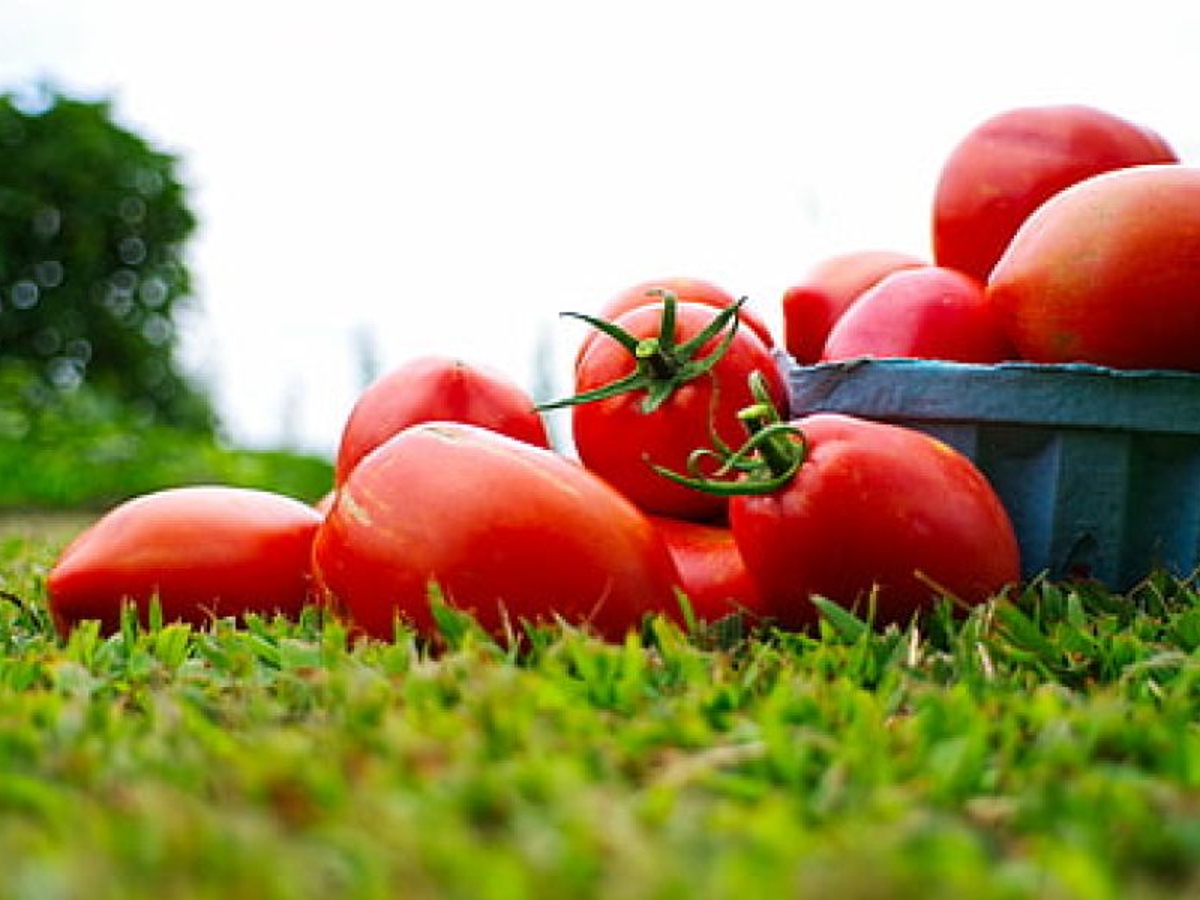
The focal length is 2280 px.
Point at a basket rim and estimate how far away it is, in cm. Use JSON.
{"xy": [1100, 395], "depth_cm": 53.2}
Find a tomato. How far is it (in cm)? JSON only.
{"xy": [1187, 275], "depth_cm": 53.1}
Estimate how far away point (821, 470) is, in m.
0.492
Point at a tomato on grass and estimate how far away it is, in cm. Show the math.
Location: (488, 539)
Opposite edges: (326, 518), (671, 560)
Size in pixels = sqrt((671 - 326)^2 + (560 - 518)^2) = 348 px
Physical size: about 7.3 cm
Depth = focal length * physical size / size in pixels = 2280 * 7.3 / 348 = 47.8 cm
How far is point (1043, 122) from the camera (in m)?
0.616
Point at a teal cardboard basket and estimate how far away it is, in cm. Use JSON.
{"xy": [1139, 459], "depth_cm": 54.4}
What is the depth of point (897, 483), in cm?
49.4
